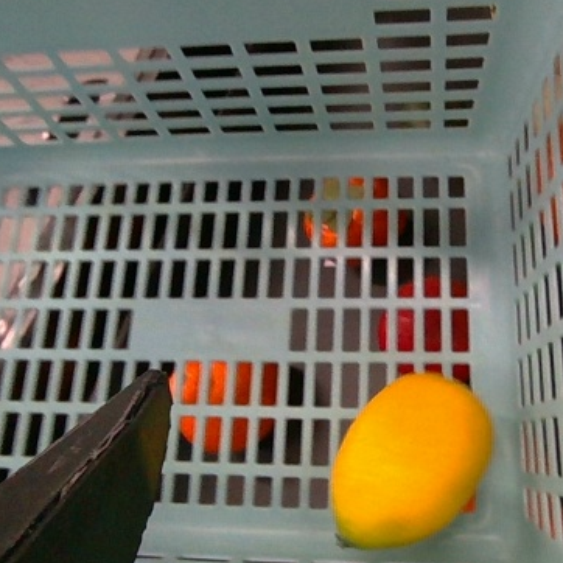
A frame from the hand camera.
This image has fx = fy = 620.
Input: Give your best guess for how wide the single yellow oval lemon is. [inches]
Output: 2.5
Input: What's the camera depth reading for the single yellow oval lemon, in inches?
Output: 10.4
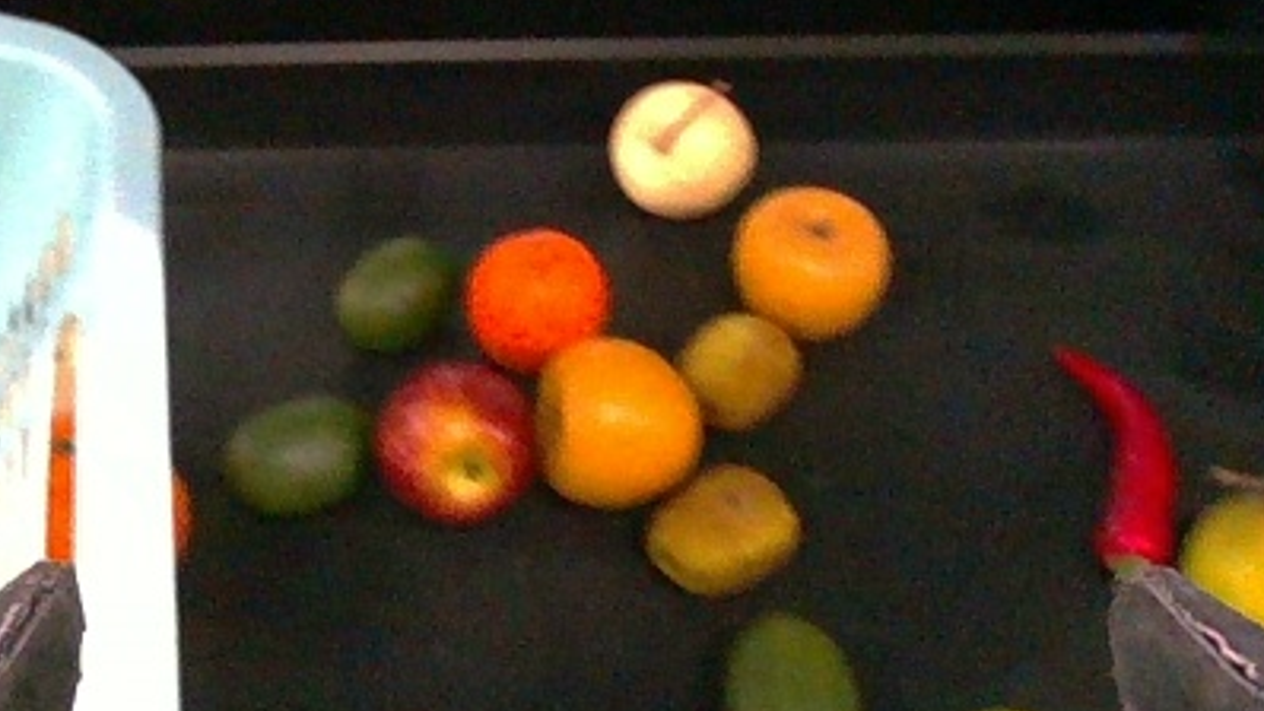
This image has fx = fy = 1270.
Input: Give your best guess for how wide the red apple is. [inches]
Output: 3.3
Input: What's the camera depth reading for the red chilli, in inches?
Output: 26.6
